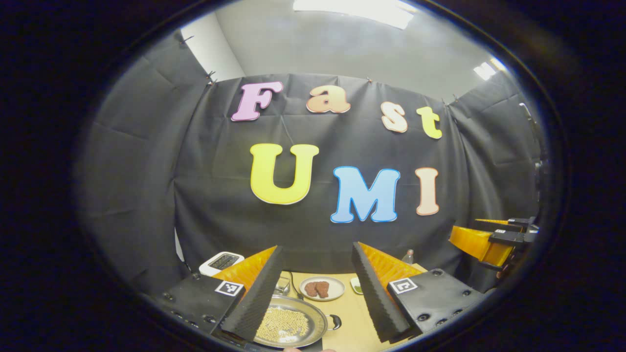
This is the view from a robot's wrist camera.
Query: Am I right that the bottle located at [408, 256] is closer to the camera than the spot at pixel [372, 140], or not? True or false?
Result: True.
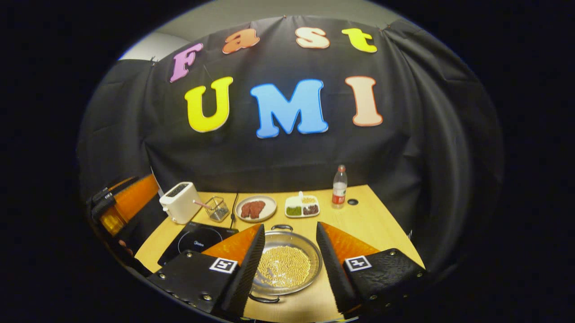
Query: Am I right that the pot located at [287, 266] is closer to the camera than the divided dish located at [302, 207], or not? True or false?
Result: True.
